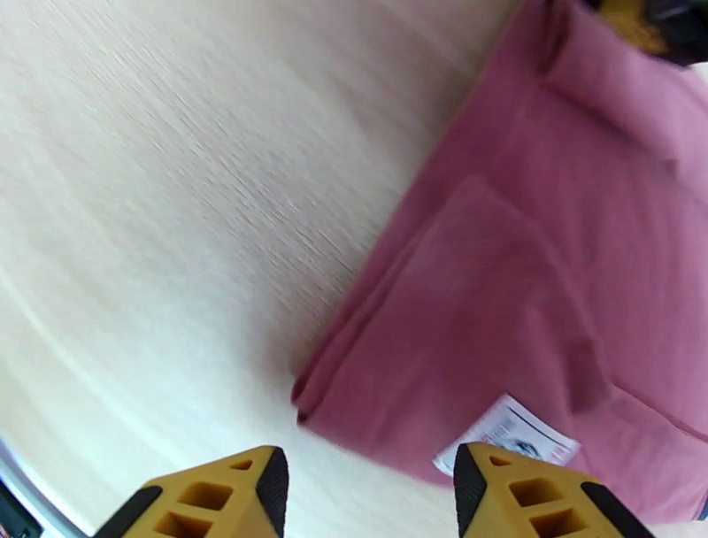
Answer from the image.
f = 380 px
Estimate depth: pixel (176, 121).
About 4 inches
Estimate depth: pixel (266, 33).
About 4 inches
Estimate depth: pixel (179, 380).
About 4 inches
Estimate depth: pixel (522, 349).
About 5 inches
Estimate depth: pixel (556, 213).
About 5 inches
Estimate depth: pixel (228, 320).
About 4 inches
